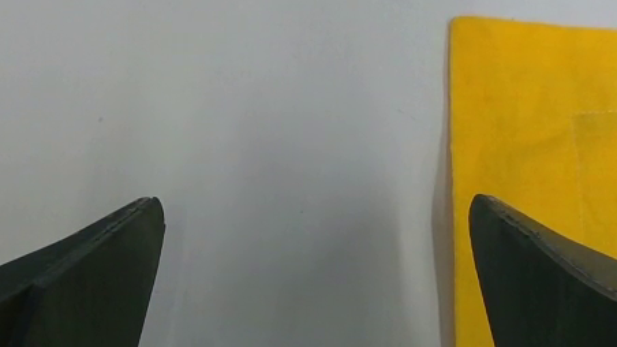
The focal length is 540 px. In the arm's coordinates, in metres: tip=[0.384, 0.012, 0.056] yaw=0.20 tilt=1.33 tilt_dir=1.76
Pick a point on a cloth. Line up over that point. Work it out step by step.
Cloth: at (601, 131)
Where the gripper would land: (312, 249)
Gap right in the picture ≈ 0.109 m
Gap up in the picture ≈ 0.043 m
Picture right, in the arm's axes = (cos(yaw), sin(yaw)) = (cos(0.20), sin(0.20)) = (0.980, 0.199)
Picture up, in the arm's axes = (-sin(yaw), cos(yaw)) = (-0.199, 0.980)
Move = gap right × picture right + gap up × picture up = 0.109 × (0.980, 0.199) + 0.043 × (-0.199, 0.980) = (0.098, 0.064) m
New position = tip + move = (0.384, 0.012) + (0.098, 0.064) = (0.482, 0.076) m
Distance to move = √(0.098² + 0.064²) = 0.117 m
Lined up already (within 0.02 m)? 0.117 ≥ 0.02, so no
